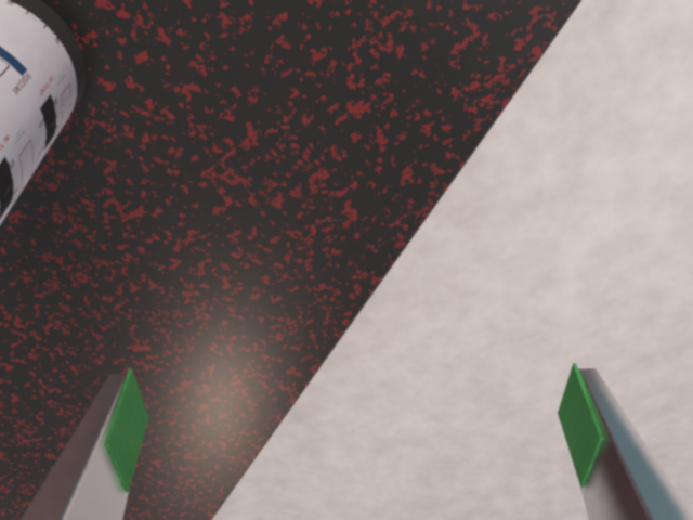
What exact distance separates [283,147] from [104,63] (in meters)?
0.10

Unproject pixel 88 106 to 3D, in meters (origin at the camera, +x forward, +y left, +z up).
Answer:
(0.320, 0.128, 0.076)

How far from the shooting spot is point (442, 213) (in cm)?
114.4

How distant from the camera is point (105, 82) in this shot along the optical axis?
313mm

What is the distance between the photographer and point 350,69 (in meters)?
0.31

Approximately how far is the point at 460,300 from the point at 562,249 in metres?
0.21

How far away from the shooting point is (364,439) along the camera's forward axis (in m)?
1.56

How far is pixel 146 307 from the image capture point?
40.7 centimetres

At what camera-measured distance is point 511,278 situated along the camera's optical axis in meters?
1.25

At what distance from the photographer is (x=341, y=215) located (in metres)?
0.37

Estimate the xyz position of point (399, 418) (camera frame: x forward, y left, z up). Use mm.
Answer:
(1512, -123, -371)

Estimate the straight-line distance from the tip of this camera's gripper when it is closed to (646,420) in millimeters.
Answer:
1643

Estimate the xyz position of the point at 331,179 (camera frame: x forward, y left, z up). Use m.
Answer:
(0.352, 0.008, 0.044)

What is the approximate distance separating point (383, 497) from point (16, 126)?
5.427 ft

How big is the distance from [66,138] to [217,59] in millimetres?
92

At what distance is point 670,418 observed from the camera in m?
1.55

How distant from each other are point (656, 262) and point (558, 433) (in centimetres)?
54.2

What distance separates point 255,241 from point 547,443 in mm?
1415

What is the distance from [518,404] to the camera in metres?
1.50
